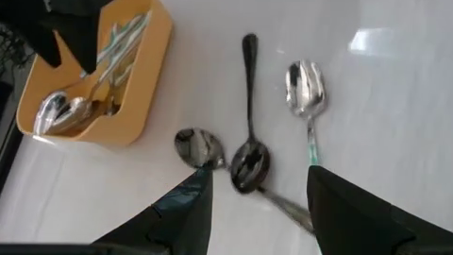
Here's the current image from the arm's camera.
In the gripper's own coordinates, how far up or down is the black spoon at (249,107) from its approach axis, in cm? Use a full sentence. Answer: The up/down move of the end effector in its own frame that lines it up with the black spoon at (249,107) is 2.9 centimetres down.
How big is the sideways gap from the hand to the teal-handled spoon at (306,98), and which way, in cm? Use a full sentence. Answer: Seen from the wrist camera, the teal-handled spoon at (306,98) is offset from the fingertips by 6.0 centimetres right.
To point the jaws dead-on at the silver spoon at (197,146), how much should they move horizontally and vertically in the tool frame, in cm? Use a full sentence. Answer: The in-plane displacement from the gripper axis to the silver spoon at (197,146) amounts to 4.0 centimetres left and 6.6 centimetres down.
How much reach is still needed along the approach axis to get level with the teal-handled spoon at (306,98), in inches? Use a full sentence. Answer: The along-axis distance from the fingertips to the teal-handled spoon at (306,98) works out to 6.7 inches.
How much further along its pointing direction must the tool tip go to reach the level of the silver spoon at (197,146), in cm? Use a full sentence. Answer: The axial distance from the jaws to the silver spoon at (197,146) is 18.6 centimetres.
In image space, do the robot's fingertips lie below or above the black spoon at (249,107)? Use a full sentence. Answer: The robot's fingertips appear below the black spoon at (249,107) in the frame.
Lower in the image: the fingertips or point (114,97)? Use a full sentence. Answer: The fingertips are lower in the image.
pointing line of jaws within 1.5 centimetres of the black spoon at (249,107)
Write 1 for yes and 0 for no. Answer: 0
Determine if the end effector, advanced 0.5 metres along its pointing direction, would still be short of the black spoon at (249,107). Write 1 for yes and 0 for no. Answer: 0
